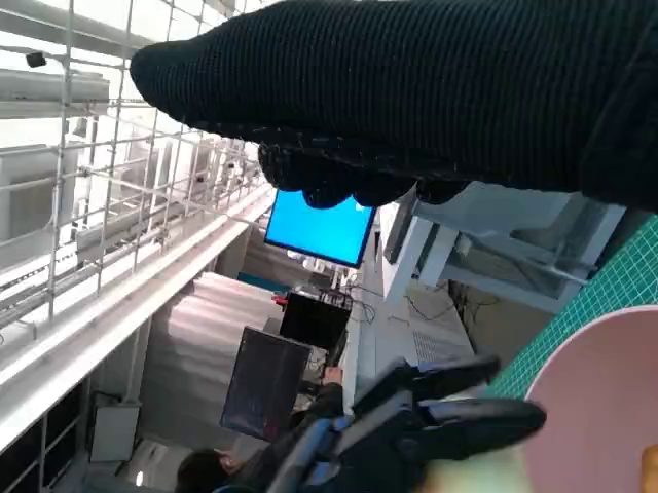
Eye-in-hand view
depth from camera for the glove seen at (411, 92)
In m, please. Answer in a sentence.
The glove seen at (411, 92) appears at a camera distance of 0.066 m.
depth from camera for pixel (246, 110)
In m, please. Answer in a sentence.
Pixel (246, 110) appears at a camera distance of 0.076 m.
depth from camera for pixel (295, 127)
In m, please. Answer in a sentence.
Pixel (295, 127) appears at a camera distance of 0.075 m.
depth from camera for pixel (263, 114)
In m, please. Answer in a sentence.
Pixel (263, 114) appears at a camera distance of 0.076 m.
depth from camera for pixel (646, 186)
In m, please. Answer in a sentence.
Pixel (646, 186) appears at a camera distance of 0.057 m.
